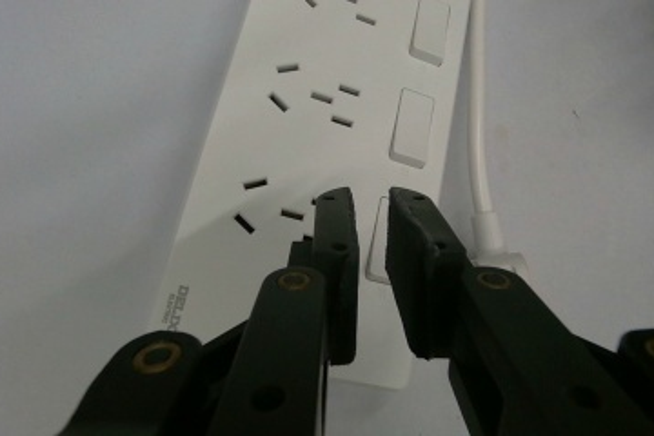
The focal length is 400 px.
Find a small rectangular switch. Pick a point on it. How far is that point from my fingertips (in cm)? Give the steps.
Where the fingertips would meet: at (378, 225), depth: about 11.2 cm
Small rectangular switch: at (429, 31), depth: about 15.3 cm
Forward = object depth - fingertip depth = 15.3 - 11.2 = 4.1 cm
Right of the fingertips: about 2.4 cm
Down from the fingertips: about -7.5 cm
Distance = sqrt(forward^2 + right^2 + down^2) = sqrt(4.1^2 + 2.4^2 + (-7.5)^2) = 8.9 cm
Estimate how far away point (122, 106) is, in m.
0.148
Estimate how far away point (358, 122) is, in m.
0.143
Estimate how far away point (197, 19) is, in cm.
16.1
